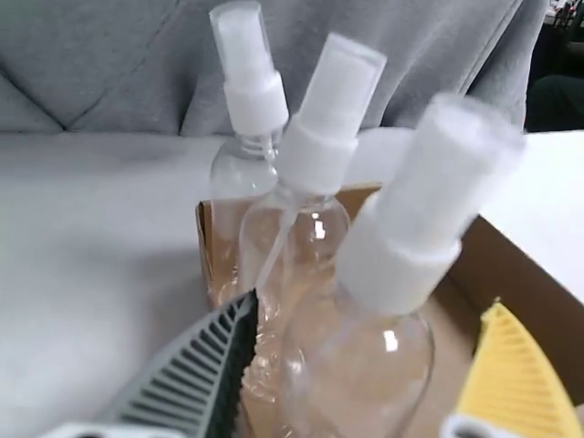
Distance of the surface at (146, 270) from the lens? Looks like 25.5 centimeters.
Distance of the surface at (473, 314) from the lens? Looks like 24.7 centimeters.
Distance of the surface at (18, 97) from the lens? Looks like 28.8 centimeters.
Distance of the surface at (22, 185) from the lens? Looks like 31.0 centimeters.
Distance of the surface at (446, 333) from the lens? Looks like 23.6 centimeters.
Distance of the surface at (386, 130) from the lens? Looks like 44.3 centimeters.
